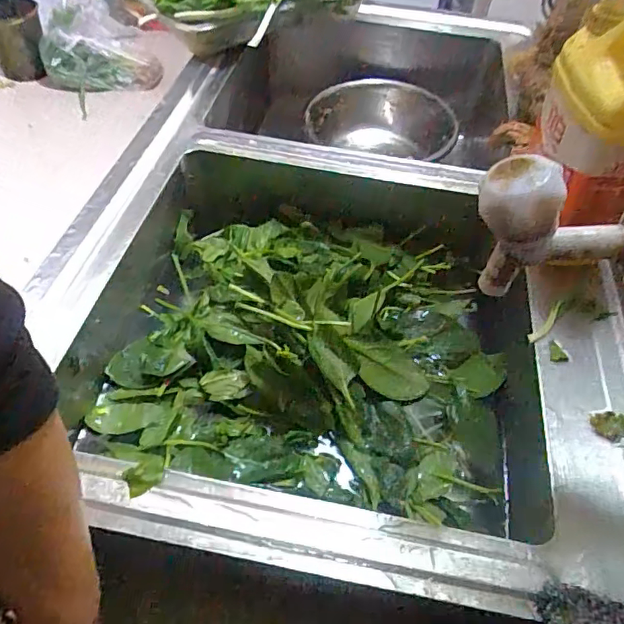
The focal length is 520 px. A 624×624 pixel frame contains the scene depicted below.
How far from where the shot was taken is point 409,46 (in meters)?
0.932

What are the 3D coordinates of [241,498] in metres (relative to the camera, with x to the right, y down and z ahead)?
(-0.051, 0.135, 0.379)

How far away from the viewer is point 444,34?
2.957ft

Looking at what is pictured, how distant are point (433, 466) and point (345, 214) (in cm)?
33.9

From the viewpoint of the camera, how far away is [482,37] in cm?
90.1

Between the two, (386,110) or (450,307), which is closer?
(450,307)

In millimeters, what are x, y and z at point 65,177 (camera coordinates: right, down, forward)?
(-999, -544, 2116)

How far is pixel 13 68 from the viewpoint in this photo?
1985 millimetres

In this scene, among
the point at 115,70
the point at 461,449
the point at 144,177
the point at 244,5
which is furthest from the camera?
the point at 115,70

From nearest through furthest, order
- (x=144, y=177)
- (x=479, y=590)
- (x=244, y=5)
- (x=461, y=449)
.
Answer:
(x=479, y=590) → (x=461, y=449) → (x=144, y=177) → (x=244, y=5)

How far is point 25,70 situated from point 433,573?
2.283 m

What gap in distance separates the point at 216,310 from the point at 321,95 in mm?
550

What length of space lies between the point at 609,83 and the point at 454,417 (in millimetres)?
336

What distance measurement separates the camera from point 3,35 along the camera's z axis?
1894 mm

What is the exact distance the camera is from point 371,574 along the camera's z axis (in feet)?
1.146

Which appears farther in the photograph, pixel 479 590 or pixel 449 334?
pixel 449 334

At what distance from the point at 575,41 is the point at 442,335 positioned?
1.044 ft

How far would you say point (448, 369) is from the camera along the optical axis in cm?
58.1

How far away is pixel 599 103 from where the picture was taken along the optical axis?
43.7cm

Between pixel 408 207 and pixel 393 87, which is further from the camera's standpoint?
pixel 393 87

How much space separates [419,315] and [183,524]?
1.199 ft

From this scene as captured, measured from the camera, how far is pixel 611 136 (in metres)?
0.431

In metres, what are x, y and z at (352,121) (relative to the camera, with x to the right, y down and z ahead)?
(0.073, -0.349, 0.955)
